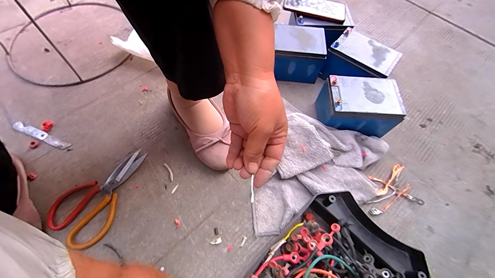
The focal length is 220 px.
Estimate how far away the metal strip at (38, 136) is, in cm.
50.5
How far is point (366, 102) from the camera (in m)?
0.471
